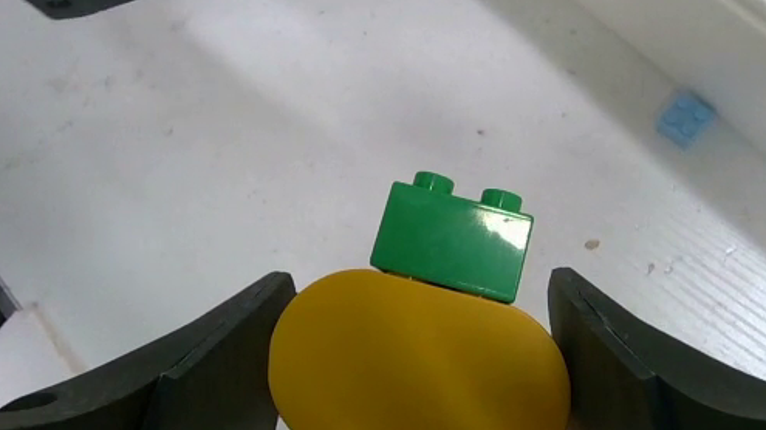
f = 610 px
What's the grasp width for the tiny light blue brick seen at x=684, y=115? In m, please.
Best guess: 0.018 metres.
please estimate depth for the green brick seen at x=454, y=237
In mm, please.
I'd say 129 millimetres.
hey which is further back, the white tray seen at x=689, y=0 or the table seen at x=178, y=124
The table sits farther back.
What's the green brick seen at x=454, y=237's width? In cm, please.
1.9 centimetres or so.
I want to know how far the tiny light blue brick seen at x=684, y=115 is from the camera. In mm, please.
It's 247 millimetres away.
